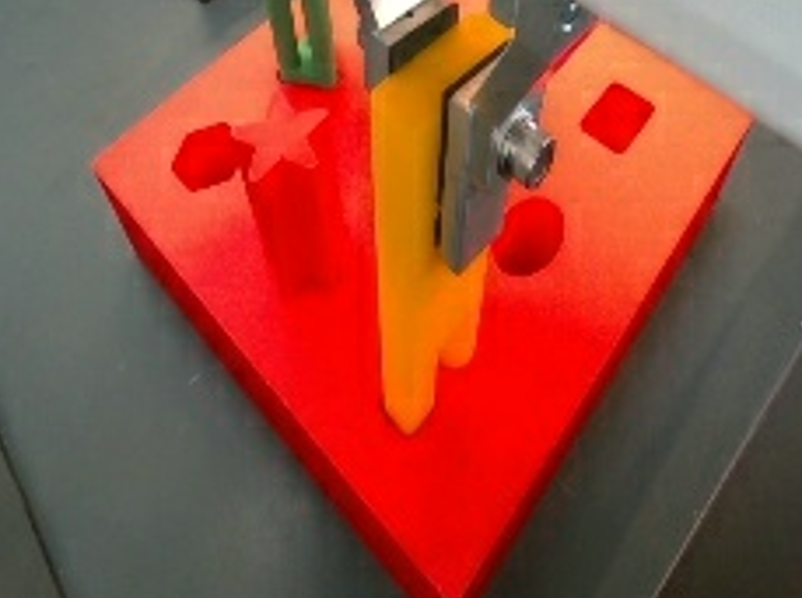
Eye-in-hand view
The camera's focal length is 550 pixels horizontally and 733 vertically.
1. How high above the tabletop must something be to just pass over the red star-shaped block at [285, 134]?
10.0 cm.
